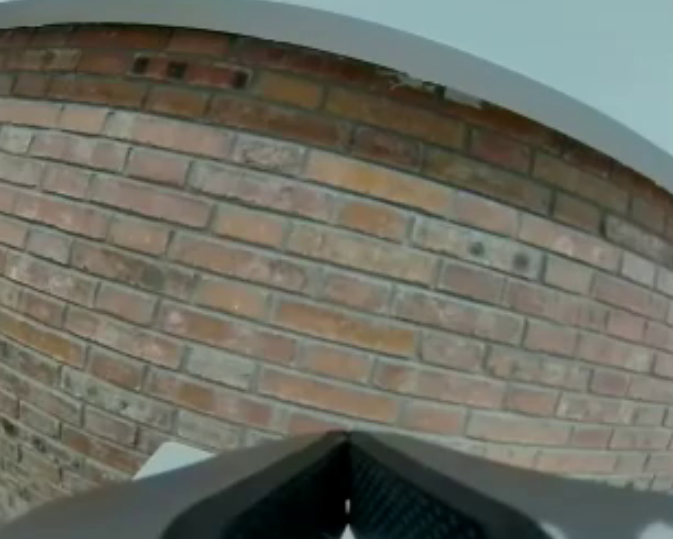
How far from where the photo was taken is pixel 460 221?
1.662ft

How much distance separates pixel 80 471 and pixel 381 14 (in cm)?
93.0

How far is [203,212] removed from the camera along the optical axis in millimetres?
498

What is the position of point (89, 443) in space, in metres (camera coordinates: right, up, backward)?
(-0.473, -0.327, -0.503)

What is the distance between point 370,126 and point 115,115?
441 mm

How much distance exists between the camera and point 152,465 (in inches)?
16.79

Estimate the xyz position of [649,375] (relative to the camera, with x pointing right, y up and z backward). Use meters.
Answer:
(0.670, -0.225, -0.524)

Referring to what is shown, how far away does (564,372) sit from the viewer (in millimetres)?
519

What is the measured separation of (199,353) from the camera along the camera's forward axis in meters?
0.504

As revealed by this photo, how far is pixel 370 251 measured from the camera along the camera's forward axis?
0.506 m

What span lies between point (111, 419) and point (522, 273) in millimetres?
767

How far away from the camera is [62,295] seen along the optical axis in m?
0.496

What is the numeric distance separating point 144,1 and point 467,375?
2.544ft

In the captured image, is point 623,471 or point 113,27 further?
point 623,471

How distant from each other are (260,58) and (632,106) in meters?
0.590

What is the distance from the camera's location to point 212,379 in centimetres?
50.5

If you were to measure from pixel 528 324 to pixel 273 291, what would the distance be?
0.433 m

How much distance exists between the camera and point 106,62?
1.594 feet

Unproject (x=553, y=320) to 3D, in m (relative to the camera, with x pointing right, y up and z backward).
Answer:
(0.382, -0.089, -0.515)
